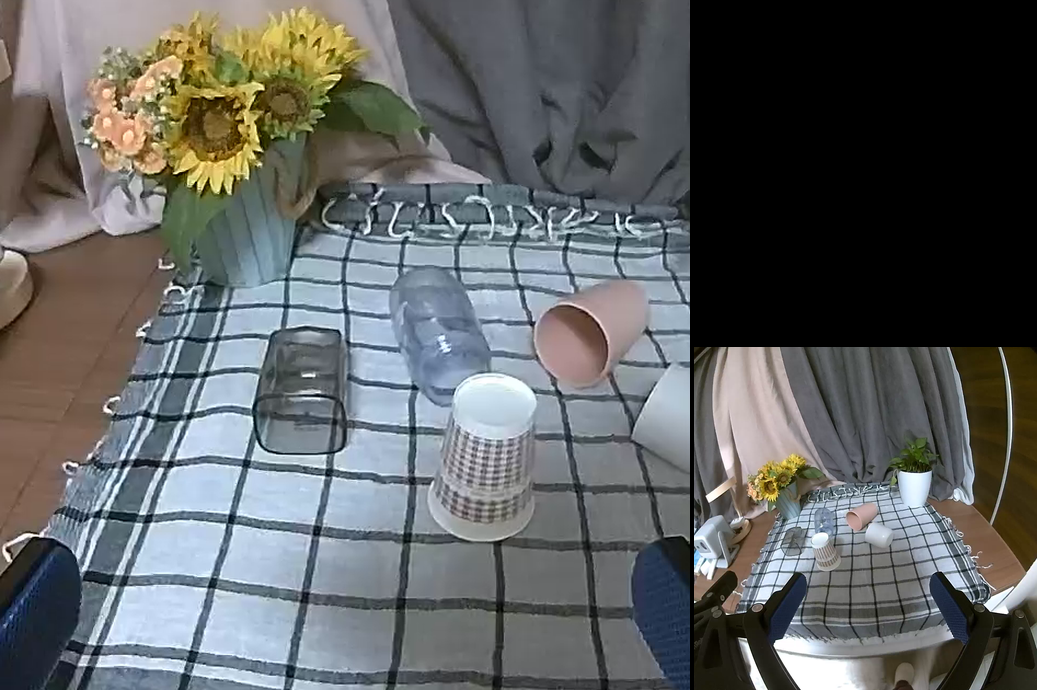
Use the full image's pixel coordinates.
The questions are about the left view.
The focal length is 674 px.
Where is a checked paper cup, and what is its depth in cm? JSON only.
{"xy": [483, 458], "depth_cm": 38.9}
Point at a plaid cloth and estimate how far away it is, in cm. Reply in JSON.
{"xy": [364, 594], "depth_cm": 39.0}
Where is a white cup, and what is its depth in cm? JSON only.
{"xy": [683, 416], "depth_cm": 43.5}
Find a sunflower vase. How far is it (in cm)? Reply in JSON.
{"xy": [243, 232], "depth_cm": 64.3}
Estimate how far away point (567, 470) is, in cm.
46.6
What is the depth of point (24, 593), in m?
0.087
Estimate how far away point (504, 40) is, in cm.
63.2
